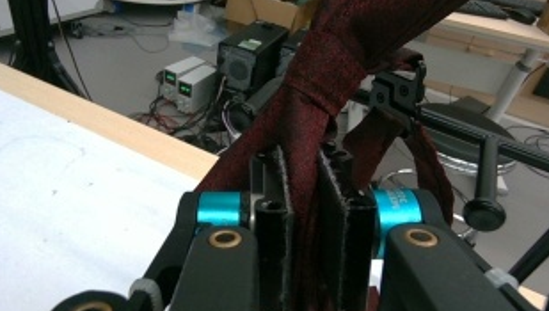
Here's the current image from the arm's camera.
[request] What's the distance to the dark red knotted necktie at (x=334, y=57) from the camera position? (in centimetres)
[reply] 8.7 centimetres.
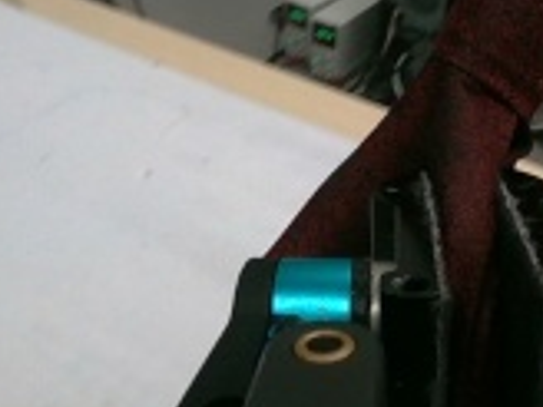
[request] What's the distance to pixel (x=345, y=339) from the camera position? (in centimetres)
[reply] 6.8 centimetres.
